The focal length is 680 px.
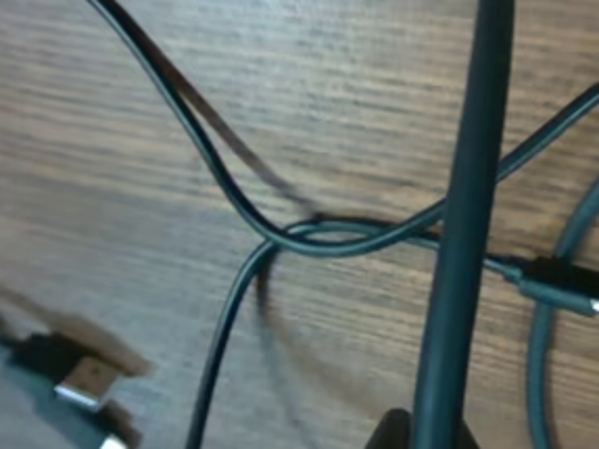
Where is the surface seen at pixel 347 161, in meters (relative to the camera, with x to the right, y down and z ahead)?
(0.011, -0.014, 0.154)

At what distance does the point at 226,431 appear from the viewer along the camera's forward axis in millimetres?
193

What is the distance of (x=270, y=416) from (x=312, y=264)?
0.05 m

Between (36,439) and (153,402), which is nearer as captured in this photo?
(153,402)

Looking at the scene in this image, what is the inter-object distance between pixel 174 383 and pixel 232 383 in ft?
0.06

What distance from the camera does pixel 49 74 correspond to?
0.608 ft

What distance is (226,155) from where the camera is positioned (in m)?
0.17

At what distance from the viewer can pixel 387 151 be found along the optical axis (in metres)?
0.15

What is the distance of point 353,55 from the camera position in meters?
0.15

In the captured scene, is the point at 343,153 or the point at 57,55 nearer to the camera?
the point at 343,153

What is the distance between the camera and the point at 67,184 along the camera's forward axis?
0.19m

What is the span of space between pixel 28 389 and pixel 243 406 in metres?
0.07

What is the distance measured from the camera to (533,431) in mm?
149

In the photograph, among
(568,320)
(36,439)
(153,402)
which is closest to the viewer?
(568,320)

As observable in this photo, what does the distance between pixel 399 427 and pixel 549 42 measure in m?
0.08

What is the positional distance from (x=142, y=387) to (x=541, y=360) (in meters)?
0.11

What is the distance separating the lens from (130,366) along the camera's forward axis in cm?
20.2

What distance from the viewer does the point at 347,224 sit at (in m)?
0.16

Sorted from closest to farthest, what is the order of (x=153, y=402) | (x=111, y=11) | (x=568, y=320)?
(x=568, y=320) → (x=111, y=11) → (x=153, y=402)

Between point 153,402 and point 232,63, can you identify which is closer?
point 232,63

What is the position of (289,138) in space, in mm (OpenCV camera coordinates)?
(-2, -20, 159)

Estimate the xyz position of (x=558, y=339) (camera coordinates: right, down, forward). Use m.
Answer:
(0.057, 0.026, 0.143)

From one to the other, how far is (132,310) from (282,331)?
45 mm
